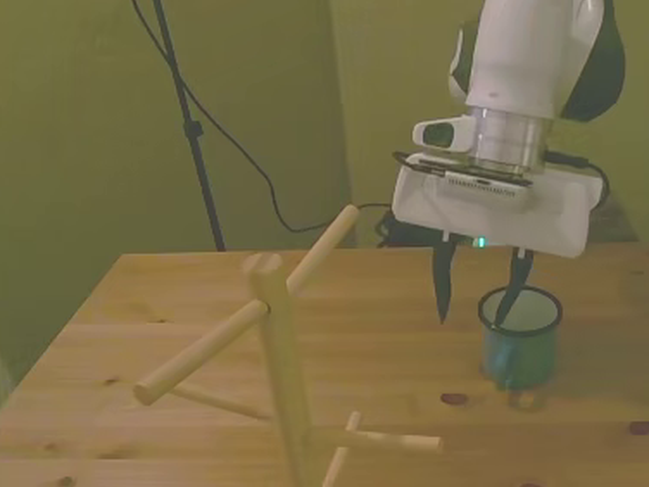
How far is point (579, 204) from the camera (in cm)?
64.3
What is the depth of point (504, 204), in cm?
66.4
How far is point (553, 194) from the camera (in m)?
0.65
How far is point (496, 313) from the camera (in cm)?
70.1
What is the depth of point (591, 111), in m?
0.71
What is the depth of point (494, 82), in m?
0.62
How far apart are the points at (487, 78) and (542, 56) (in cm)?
5.3
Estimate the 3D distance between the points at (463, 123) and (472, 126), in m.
0.01
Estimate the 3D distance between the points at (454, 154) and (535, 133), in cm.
8.0
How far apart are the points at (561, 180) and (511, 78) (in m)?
0.10
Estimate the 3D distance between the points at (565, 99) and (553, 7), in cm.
12.6
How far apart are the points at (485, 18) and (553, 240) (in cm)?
21.5
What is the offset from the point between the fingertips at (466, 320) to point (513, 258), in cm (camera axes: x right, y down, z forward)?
4.4, -6.4, -4.2
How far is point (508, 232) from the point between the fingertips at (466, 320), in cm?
11.1
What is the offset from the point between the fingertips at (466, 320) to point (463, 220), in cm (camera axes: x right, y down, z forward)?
-0.6, -10.2, -4.4
